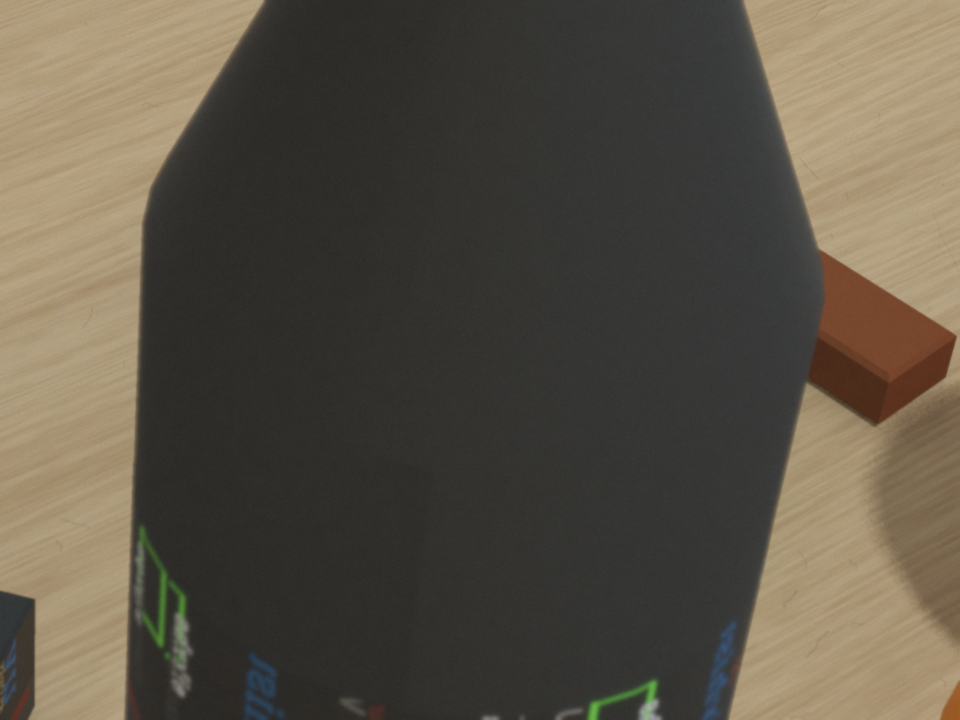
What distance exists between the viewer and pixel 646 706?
32.1 cm

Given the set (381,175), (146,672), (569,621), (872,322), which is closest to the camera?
(381,175)

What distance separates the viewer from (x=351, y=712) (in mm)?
313

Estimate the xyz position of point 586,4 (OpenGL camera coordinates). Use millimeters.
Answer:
(10, 34, -275)

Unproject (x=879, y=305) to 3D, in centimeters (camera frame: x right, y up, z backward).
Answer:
(8.3, 1.1, -59.7)

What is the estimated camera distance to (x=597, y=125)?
0.279m

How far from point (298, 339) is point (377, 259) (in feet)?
0.041

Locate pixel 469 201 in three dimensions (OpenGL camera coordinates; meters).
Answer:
(-0.001, 0.016, -0.280)

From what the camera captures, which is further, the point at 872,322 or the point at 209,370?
the point at 872,322

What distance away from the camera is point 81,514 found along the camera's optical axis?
0.545 meters

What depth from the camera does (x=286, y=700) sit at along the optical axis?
1.037 feet

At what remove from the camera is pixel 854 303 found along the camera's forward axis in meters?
0.597

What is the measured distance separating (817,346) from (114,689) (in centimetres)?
16.8

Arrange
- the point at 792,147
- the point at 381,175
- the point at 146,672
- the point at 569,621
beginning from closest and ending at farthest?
the point at 381,175
the point at 569,621
the point at 146,672
the point at 792,147

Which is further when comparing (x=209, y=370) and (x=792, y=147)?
(x=792, y=147)

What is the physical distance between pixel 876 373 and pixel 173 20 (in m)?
0.198

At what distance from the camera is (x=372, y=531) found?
0.296 m

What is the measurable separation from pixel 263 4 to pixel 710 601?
8.2cm

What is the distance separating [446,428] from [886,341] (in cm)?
31.4

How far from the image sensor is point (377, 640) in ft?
1.002

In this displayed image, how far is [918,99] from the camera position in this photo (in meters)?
0.682

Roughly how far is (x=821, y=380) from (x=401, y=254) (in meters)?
0.321

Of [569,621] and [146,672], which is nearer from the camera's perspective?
[569,621]
